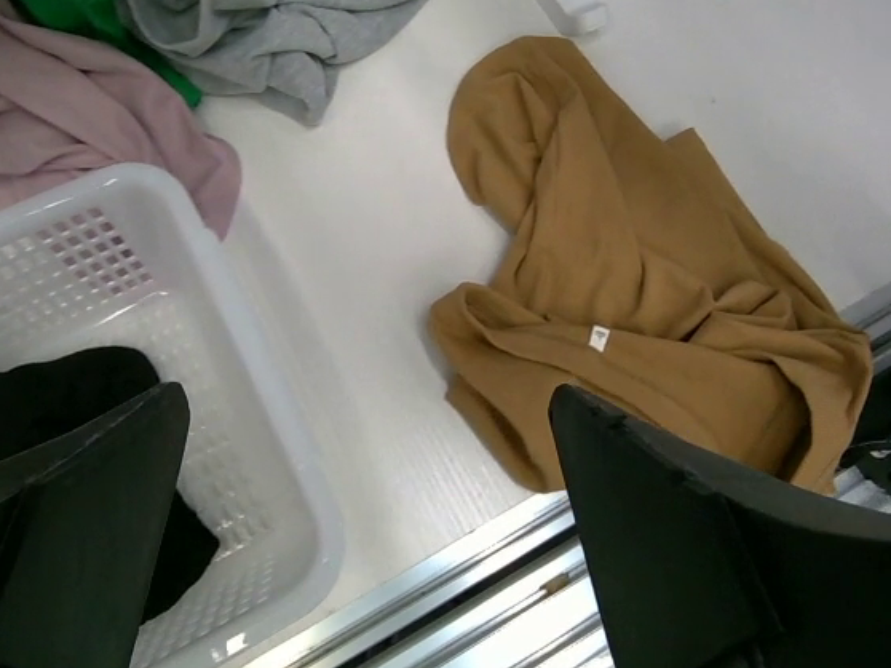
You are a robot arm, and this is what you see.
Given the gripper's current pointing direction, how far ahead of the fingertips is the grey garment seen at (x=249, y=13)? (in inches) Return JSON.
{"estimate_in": 14.3}
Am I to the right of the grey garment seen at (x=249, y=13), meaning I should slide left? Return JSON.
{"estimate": true}
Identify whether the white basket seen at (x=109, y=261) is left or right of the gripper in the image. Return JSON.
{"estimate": "left"}
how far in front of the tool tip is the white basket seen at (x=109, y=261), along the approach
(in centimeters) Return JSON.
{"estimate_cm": 20.4}
